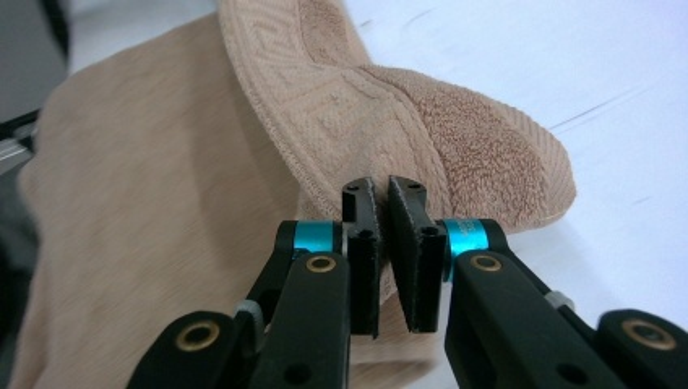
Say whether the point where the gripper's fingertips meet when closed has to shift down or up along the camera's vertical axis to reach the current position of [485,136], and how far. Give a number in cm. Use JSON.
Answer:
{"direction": "up", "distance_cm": 2.8}

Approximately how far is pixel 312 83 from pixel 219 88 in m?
0.133

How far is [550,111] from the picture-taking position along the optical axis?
217 millimetres

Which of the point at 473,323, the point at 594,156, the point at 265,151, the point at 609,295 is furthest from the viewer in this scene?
the point at 265,151

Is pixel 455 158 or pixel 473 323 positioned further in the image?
pixel 455 158

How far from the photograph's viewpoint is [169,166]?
24.5 centimetres

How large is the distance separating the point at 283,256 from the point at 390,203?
0.145ft

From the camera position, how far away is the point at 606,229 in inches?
6.95

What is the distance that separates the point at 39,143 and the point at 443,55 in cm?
32.3

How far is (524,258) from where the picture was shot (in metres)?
0.176

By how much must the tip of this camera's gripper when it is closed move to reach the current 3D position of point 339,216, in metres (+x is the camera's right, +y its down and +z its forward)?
(-0.010, 0.001, 0.010)

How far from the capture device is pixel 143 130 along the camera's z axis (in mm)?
268

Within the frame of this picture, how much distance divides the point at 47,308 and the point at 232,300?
117 mm

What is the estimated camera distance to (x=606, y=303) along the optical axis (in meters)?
0.160

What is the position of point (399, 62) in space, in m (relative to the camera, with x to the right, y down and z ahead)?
(0.042, -0.097, 0.260)

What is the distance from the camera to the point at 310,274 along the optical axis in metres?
0.068

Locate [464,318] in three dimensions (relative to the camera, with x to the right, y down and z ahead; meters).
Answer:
(0.024, 0.024, 0.069)

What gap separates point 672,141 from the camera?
19.4cm

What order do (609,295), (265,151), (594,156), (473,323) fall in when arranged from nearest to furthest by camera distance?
(473,323) < (609,295) < (594,156) < (265,151)

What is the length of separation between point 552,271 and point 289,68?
0.554ft

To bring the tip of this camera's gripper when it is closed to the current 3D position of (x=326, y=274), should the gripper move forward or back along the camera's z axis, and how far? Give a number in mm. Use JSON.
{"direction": "back", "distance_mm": 44}

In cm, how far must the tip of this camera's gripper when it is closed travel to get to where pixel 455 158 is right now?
4.1

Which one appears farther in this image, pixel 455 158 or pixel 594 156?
pixel 594 156

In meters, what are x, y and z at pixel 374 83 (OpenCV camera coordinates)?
(0.014, -0.051, 0.163)

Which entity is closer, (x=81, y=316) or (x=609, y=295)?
(x=609, y=295)

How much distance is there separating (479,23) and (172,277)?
278mm

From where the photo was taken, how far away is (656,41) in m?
0.232
